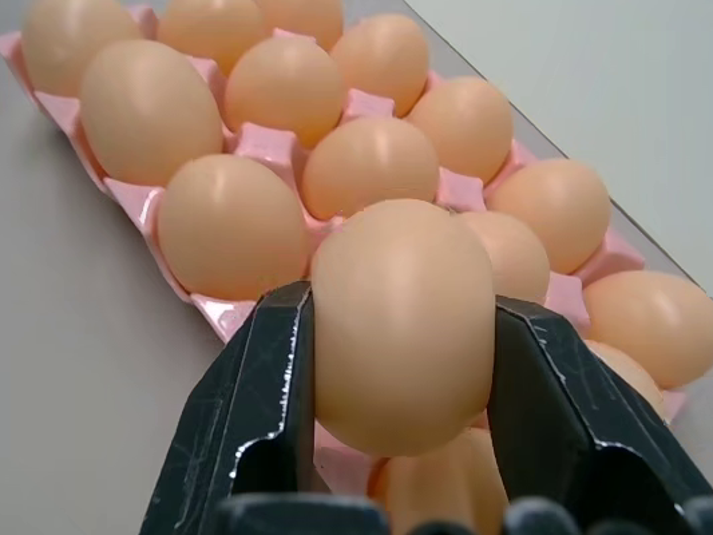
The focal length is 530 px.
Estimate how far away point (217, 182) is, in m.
0.142
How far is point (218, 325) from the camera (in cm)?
13.6
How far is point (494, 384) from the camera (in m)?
0.088
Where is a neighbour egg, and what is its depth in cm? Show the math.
Position in the image: (234, 225)
Edge pixels: (160, 251), (300, 205)
Apparent size = sqrt((300 - 160)^2 + (251 - 205)^2) = 147 px
True size: about 4.1 cm
Depth = focal length * true size / apparent size = 530 * 4.1 / 147 = 14.8 cm
